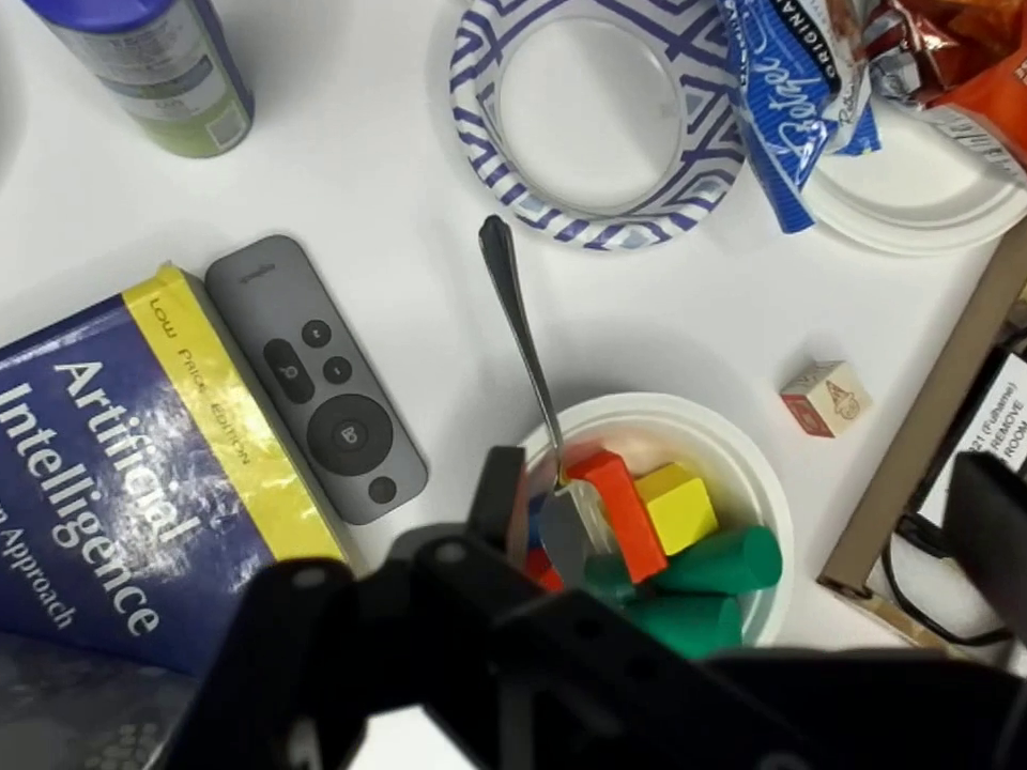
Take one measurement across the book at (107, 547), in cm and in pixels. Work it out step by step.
Actual size ≈ 14.1 cm
Edge pixels: (9, 346), (166, 667)
Size in the image = sqrt((166 - 9)^2 + (667 - 346)^2) = 357 px
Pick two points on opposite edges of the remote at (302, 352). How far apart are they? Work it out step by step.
Actual size ≈ 13.8 cm
Edge pixels: (243, 249), (392, 509)
Size in the image = sqrt((392 - 243)^2 + (509 - 249)^2) = 300 px
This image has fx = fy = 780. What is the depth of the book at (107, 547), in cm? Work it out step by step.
Distance = focal length * actual size / size in the image = 780 * 14.1 / 357 = 30.8 cm
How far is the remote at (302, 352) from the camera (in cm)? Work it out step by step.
Distance = focal length * actual size / size in the image = 780 * 13.8 / 300 = 35.9 cm
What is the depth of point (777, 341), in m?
0.433
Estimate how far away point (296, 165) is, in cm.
37.1
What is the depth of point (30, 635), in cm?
30.7
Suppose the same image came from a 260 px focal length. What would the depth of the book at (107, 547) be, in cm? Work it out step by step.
Distance = focal length * actual size / size in the image = 260 * 14.1 / 357 = 10.3 cm
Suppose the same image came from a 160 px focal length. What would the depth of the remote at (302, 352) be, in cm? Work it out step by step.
Distance = focal length * actual size / size in the image = 160 * 13.8 / 300 = 7.4 cm
